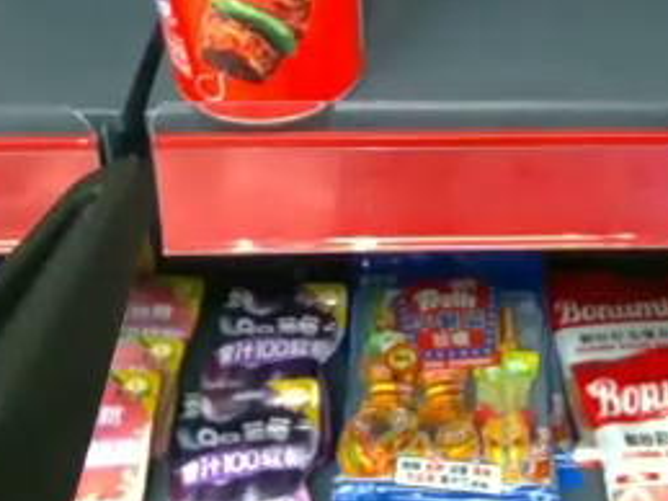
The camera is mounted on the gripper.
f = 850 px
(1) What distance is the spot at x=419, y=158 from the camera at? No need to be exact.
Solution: 272 mm
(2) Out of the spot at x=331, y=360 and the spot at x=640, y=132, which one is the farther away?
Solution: the spot at x=331, y=360
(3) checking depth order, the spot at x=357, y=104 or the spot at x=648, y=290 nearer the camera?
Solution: the spot at x=357, y=104
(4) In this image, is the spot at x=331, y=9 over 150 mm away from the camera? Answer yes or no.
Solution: yes
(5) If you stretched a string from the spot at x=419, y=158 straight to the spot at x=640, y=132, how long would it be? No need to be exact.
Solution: 73 mm
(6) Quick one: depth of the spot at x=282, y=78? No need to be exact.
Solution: 265 mm
